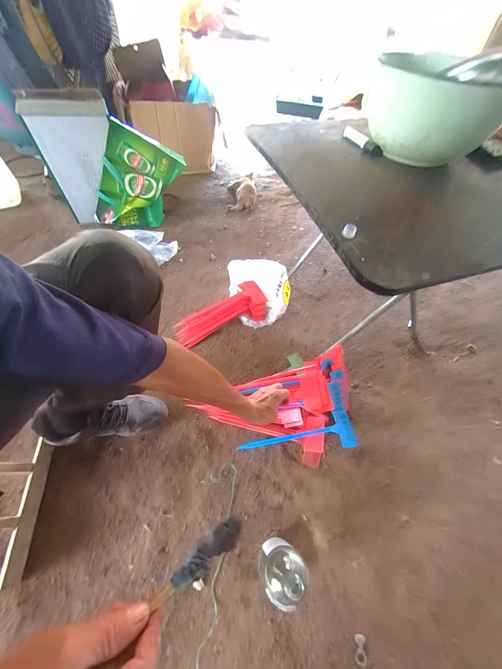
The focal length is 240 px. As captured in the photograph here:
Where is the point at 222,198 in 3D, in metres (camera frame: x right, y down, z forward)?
(-0.153, -0.736, 1.303)

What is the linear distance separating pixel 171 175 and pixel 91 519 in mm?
1161

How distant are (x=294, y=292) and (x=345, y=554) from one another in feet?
2.52

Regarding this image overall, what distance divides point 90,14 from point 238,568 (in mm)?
2138

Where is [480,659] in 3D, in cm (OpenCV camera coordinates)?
(42.2, 59.7, 44.2)

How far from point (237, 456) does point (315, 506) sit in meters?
0.21

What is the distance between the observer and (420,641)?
45.3 cm

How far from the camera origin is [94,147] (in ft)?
2.87

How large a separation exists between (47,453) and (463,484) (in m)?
1.00

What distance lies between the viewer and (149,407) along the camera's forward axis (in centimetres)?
61.7

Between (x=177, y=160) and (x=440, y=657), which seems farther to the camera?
(x=177, y=160)

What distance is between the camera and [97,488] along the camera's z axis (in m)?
0.55

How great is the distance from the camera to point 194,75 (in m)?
1.97

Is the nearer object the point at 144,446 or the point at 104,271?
the point at 104,271

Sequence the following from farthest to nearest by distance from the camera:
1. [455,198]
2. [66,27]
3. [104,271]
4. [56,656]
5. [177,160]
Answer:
[66,27], [177,160], [455,198], [104,271], [56,656]

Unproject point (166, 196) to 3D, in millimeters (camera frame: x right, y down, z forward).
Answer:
(-448, -728, 1272)

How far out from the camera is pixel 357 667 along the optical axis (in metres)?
0.44

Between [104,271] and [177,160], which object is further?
[177,160]

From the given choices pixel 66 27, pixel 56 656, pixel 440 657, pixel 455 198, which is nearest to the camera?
pixel 56 656

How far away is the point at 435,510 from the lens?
567 millimetres

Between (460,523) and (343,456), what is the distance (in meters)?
0.28

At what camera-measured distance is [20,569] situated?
459 millimetres

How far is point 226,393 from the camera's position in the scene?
1.430 feet
